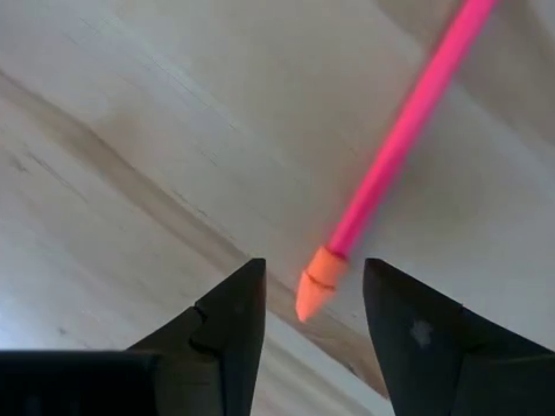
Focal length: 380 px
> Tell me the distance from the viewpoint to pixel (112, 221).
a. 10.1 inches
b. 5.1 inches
b
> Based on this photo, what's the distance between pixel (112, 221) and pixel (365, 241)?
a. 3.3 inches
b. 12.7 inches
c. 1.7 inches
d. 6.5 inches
a
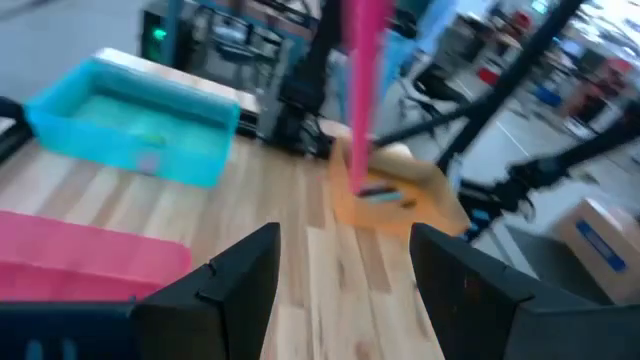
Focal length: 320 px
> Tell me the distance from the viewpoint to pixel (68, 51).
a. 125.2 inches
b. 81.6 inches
b
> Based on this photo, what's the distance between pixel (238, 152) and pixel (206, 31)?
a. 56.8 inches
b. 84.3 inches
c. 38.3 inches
b
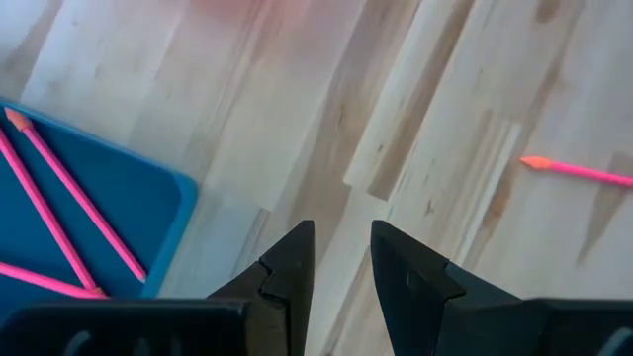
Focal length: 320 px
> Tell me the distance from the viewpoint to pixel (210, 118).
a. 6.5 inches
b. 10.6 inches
b
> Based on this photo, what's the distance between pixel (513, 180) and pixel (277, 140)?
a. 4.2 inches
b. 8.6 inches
b
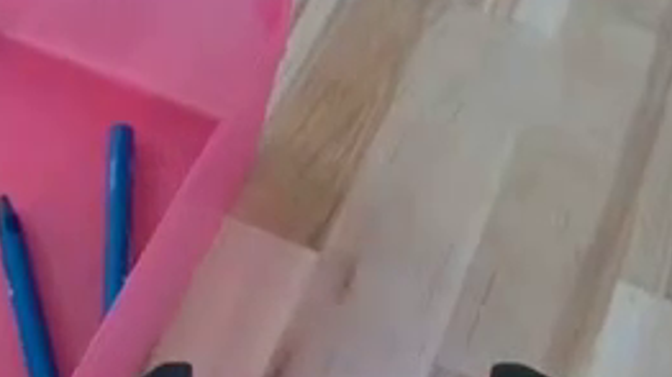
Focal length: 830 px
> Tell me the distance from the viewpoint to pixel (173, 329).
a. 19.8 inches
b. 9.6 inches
b
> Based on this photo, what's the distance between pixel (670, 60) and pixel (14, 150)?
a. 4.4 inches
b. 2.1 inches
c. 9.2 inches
c
